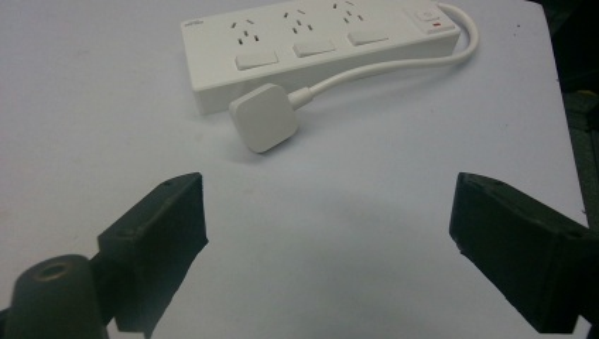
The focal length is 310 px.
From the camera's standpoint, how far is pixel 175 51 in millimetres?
268

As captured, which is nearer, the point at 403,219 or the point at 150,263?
the point at 150,263

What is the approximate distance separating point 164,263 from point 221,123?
16.0cm

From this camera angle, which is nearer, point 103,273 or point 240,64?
point 103,273

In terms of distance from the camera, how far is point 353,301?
0.512 ft

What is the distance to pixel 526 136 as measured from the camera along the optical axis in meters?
0.214

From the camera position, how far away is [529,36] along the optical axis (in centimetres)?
27.9

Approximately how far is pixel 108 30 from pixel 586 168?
1.233m

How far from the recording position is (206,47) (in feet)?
0.759

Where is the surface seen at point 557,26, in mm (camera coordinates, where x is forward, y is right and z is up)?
(1220, 1032, 571)

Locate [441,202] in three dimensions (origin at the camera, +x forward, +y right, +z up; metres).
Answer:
(0.186, 0.087, -0.020)

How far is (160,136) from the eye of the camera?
0.708 feet

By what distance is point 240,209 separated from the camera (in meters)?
0.184

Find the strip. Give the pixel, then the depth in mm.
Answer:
[318,48], 227 mm

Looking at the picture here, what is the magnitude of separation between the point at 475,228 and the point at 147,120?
8.58 inches

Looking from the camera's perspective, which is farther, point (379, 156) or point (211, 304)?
point (379, 156)

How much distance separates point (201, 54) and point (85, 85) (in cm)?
10.3

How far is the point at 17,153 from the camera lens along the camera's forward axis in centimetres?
20.8
